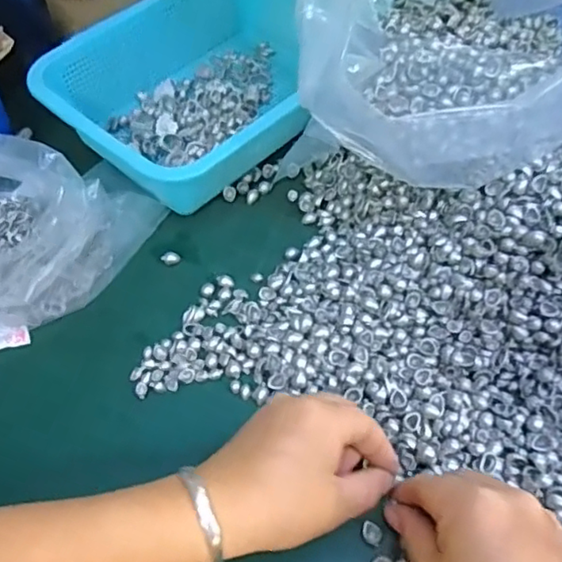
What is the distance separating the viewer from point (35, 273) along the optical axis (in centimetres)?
42.5

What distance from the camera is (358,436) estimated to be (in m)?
0.320

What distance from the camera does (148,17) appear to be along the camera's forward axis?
526 millimetres

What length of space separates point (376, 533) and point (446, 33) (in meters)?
0.354

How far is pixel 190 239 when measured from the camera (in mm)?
474

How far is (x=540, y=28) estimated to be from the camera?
0.509 m

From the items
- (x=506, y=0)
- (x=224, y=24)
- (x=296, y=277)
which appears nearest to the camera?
(x=296, y=277)

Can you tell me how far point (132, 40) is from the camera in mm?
522

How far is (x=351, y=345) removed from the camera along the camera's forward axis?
40.4 cm

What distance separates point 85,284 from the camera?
0.440 metres

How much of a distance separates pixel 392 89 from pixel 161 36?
8.96 inches

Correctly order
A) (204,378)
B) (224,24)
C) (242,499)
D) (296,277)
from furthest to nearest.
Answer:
(224,24) > (296,277) > (204,378) > (242,499)

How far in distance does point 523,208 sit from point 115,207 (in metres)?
0.294

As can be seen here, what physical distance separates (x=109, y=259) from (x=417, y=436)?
25.4 cm

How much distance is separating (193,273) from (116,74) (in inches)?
7.90

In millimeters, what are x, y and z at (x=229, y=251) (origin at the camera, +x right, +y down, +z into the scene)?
(-40, -22, 466)

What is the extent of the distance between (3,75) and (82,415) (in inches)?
11.94

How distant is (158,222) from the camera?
48.0cm

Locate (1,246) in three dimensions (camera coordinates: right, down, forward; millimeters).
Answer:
(-199, -24, 420)

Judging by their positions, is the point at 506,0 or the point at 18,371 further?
the point at 506,0

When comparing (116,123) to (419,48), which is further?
(116,123)

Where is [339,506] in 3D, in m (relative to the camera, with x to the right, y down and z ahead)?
(0.029, 0.112, 0.299)

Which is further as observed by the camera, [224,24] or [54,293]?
[224,24]
